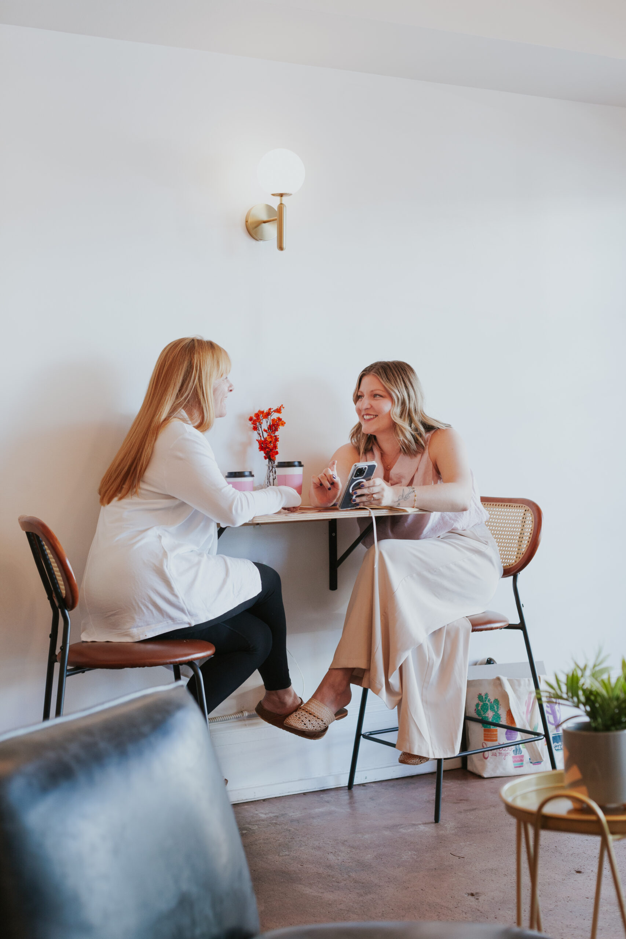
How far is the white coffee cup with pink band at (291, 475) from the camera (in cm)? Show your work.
Edges: (299, 461), (299, 494)
Physical size ≈ 11.0 cm
Size in the image = 494 − 461 = 33 px
Focal length ≈ 760 px
Depth = focal length × physical size ÷ size in the image = 760 × 11.0 ÷ 33 = 253.3 cm
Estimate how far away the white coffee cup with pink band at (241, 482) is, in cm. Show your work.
Edges: (226, 479), (253, 479)
Physical size ≈ 8.6 cm
Size in the image = 253 − 226 = 27 px
Depth = focal length × physical size ÷ size in the image = 760 × 8.6 ÷ 27 = 242.1 cm
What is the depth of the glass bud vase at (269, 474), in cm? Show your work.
Edges: (270, 458), (267, 487)
Physical size ≈ 9.9 cm
Size in the image = √((270 − 267)² + (487 − 458)²) = 29 px
Depth = focal length × physical size ÷ size in the image = 760 × 9.9 ÷ 29 = 259.4 cm
